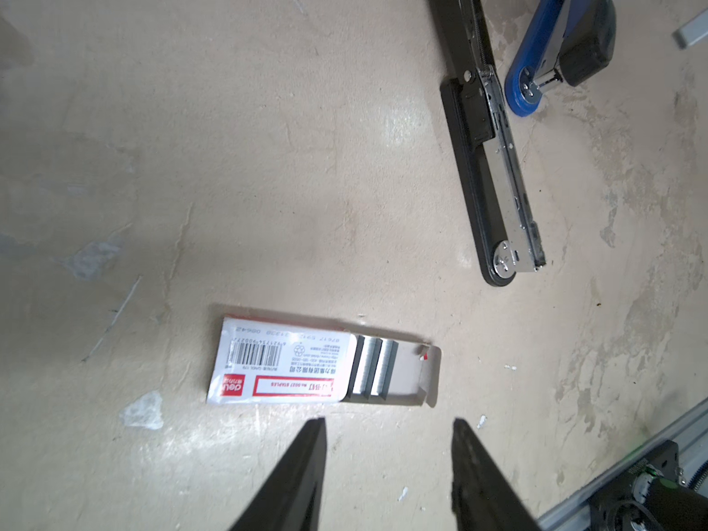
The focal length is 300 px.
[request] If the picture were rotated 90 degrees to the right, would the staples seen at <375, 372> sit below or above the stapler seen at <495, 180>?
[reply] Above.
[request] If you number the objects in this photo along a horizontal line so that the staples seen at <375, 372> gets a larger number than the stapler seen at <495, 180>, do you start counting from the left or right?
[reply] Right.
